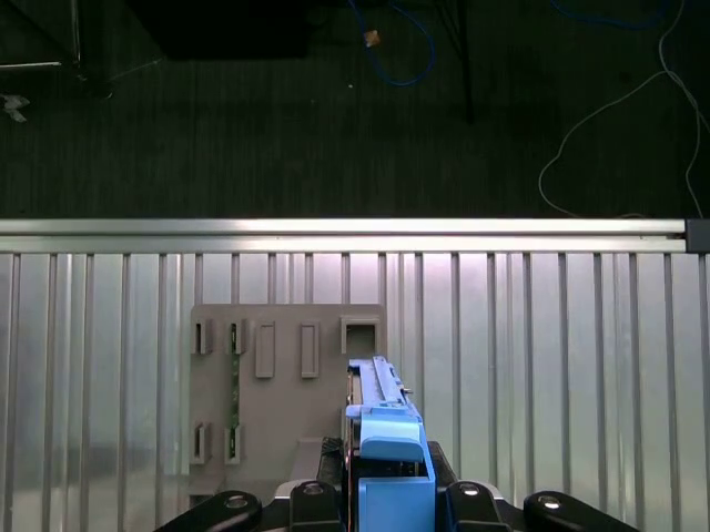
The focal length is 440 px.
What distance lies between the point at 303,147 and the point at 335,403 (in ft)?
3.24

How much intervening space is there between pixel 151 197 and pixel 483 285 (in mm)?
1122

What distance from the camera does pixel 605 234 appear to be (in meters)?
0.48

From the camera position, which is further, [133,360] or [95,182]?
[95,182]

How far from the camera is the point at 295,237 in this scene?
476 millimetres

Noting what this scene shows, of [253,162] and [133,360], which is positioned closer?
[133,360]

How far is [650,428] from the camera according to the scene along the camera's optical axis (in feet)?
1.57

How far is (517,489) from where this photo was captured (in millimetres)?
473

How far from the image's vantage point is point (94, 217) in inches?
50.62

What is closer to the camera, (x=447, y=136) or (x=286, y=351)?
(x=286, y=351)

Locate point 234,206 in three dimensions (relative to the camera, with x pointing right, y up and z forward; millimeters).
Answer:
(-355, 191, 1290)

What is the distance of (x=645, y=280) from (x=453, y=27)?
1109mm

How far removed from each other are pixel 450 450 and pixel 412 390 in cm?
7.8

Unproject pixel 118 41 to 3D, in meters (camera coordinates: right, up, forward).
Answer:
(-0.711, 0.690, 1.300)

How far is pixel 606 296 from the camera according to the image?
484mm

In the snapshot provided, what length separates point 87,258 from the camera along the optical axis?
47.4 cm

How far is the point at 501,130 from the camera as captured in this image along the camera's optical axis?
131.5cm

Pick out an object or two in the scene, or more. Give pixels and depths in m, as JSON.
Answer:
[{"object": "grey fixture plate", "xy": [277, 389], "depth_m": 0.458}, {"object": "slatted aluminium table", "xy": [555, 366], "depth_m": 0.479}]
